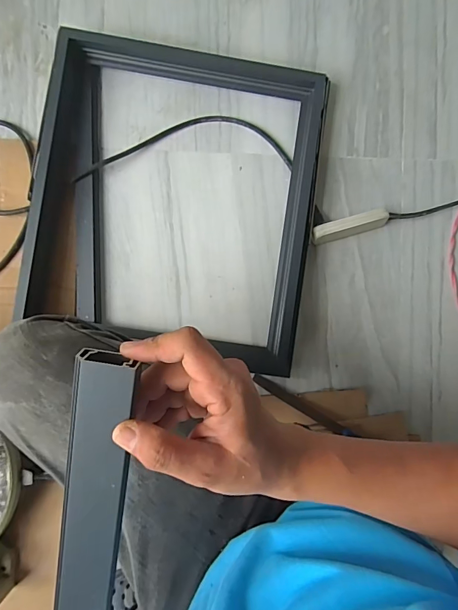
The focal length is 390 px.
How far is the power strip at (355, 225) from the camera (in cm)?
74.8
